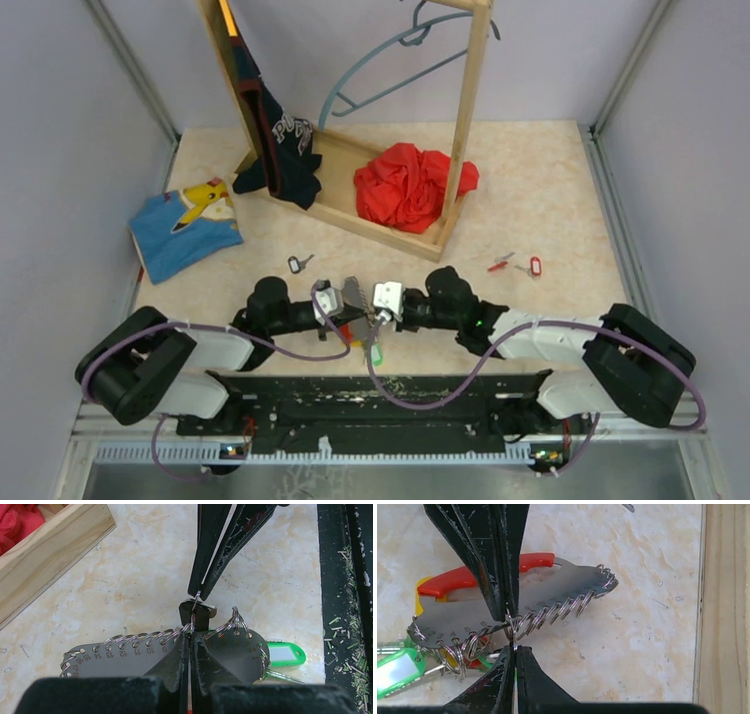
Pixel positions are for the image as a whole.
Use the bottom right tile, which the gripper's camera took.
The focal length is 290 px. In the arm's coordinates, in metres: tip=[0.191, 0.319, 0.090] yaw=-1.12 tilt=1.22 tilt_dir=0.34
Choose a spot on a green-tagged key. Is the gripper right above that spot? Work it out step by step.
Green-tagged key: at (391, 674)
Where the gripper would land: (486, 672)
Gap right in the picture ≈ -0.066 m
Gap up in the picture ≈ -0.006 m
Picture right, in the arm's axes = (cos(yaw), sin(yaw)) = (cos(-1.12), sin(-1.12)) = (0.436, -0.900)
Picture up, in the arm's axes = (-sin(yaw), cos(yaw)) = (0.900, 0.436)
Move = gap right × picture right + gap up × picture up = -0.066 × (0.436, -0.900) + (-0.006) × (0.900, 0.436) = (-0.034, 0.057) m
Goal = tip + move = (0.191, 0.319) + (-0.034, 0.057) = (0.157, 0.376) m
Distance to move = √((-0.034)² + 0.057²) = 0.066 m
Lined up (within 0.02 m)? 0.066 ≥ 0.02, so no
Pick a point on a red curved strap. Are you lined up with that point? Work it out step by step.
Red curved strap: at (447, 580)
Where the gripper would land: (486, 672)
Gap right in the picture ≈ -0.037 m
Gap up in the picture ≈ 0.059 m
Picture right, in the arm's axes = (cos(yaw), sin(yaw)) = (cos(-1.12), sin(-1.12)) = (0.436, -0.900)
Picture up, in the arm's axes = (-sin(yaw), cos(yaw)) = (0.900, 0.436)
Move = gap right × picture right + gap up × picture up = -0.037 × (0.436, -0.900) + 0.059 × (0.900, 0.436) = (0.037, 0.059) m
Goal = tip + move = (0.191, 0.319) + (0.037, 0.059) = (0.228, 0.378) m
Distance to move = √(0.037² + 0.059²) = 0.070 m
Lined up (within 0.02 m)? 0.070 ≥ 0.02, so no
